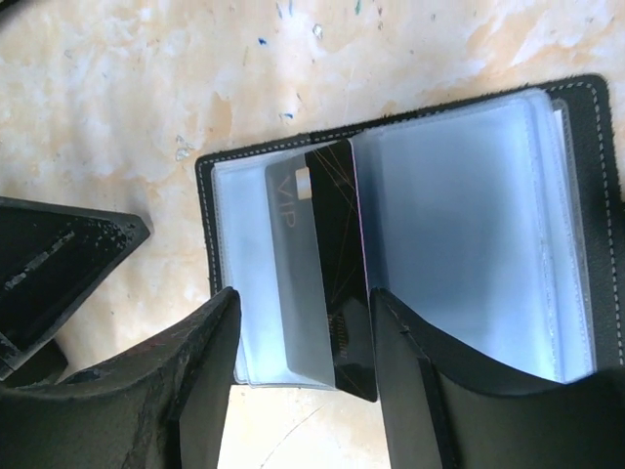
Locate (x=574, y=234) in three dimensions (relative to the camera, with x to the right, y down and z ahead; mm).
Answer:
(85, 0, 134)

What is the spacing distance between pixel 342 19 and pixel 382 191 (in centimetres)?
7.1

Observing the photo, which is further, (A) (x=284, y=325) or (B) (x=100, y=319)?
(B) (x=100, y=319)

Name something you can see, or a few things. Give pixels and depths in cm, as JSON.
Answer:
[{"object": "black tray", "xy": [1, 274], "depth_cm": 15.3}]

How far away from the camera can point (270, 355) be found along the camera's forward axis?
0.174 metres

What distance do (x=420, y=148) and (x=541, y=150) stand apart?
38mm

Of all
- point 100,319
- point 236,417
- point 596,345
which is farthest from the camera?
point 100,319

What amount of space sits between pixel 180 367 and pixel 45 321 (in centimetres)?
10.8

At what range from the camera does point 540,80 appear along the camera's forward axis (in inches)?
5.44

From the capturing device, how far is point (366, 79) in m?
0.162

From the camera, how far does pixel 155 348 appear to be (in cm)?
9.1

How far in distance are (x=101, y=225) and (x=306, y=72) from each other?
109 mm

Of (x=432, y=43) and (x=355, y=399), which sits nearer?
(x=432, y=43)

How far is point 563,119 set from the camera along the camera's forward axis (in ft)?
0.436

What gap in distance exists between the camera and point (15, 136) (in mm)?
254

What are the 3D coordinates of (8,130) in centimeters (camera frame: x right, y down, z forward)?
(-18.4, -6.3, 25.6)

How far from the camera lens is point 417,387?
0.085 m

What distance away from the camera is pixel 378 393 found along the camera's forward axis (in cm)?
14.2
